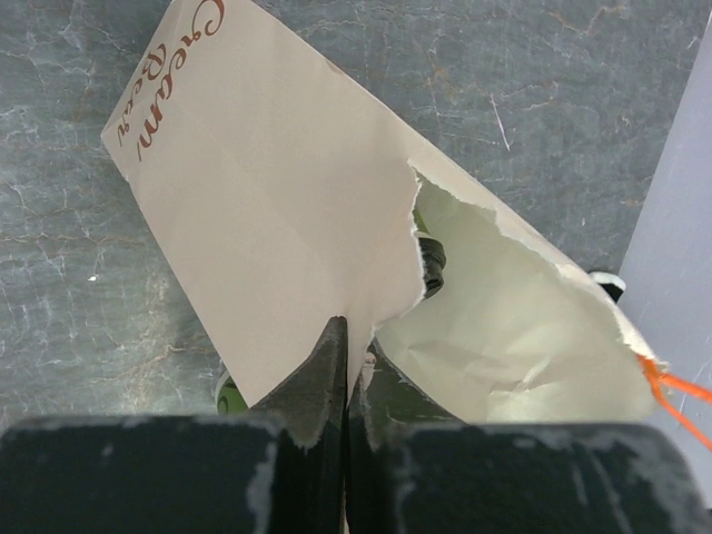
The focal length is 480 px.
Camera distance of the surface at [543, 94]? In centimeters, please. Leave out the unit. 54.7
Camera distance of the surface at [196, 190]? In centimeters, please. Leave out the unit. 20.9
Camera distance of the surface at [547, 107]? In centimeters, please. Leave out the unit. 55.9
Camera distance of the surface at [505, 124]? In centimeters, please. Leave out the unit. 52.6
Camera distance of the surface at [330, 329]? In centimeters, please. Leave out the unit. 13.0
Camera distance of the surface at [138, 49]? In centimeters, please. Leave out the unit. 31.6
